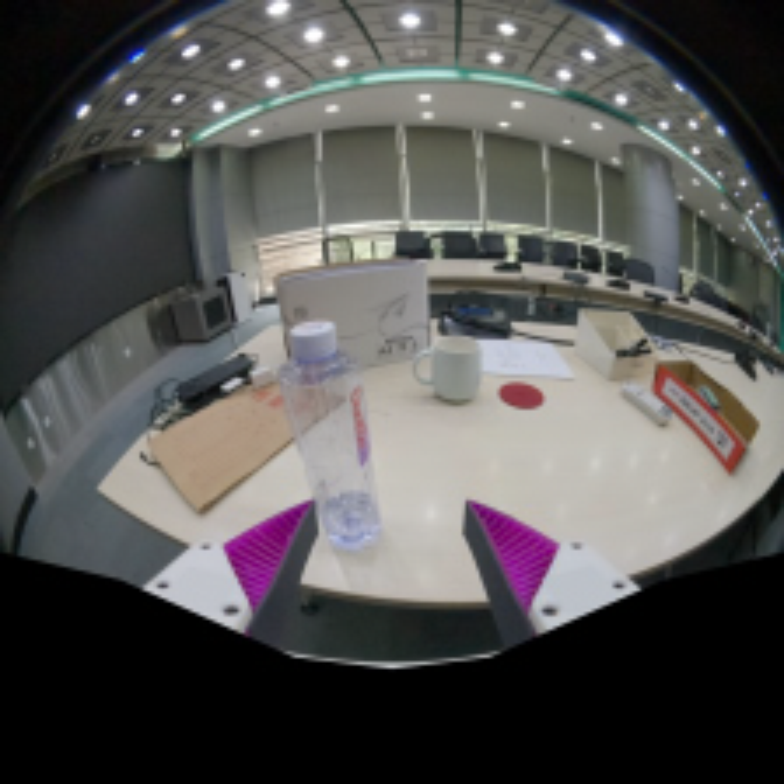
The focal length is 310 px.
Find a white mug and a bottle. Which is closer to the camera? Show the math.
White mug: at (456, 372), depth ~ 50.2 cm
Bottle: at (323, 390), depth ~ 19.9 cm
Comparison: 19.9 < 50.2
Answer: bottle
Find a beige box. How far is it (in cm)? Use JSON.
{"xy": [600, 334], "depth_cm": 63.2}
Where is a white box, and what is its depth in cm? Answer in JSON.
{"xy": [379, 313], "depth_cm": 62.3}
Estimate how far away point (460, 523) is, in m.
0.321
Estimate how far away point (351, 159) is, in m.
3.993
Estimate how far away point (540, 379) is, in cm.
59.4
